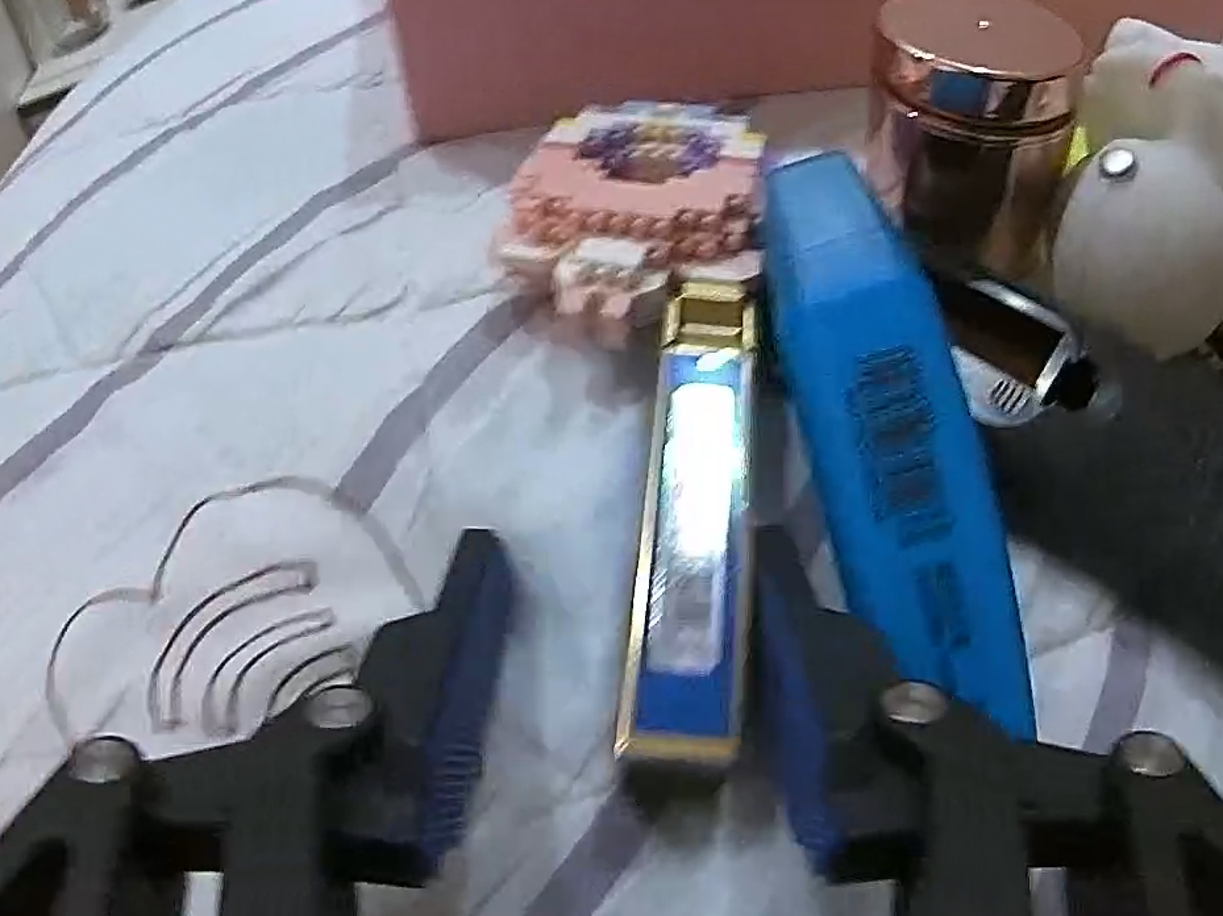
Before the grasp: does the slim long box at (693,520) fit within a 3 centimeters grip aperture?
yes
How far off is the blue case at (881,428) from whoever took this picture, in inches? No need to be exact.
4 inches
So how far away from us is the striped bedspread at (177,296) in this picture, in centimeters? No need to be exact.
16 centimeters
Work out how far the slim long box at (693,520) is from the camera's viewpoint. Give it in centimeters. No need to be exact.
11 centimeters
